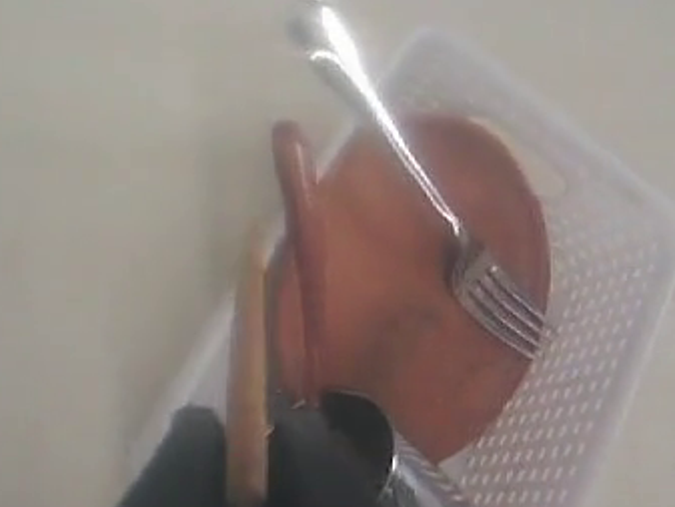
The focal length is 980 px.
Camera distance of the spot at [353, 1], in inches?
19.7 inches.
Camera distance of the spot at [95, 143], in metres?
0.417 metres.
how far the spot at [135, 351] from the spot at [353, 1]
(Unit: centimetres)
21.7 centimetres.
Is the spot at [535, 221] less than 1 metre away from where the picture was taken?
Yep.
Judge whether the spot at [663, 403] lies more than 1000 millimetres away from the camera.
Nope.
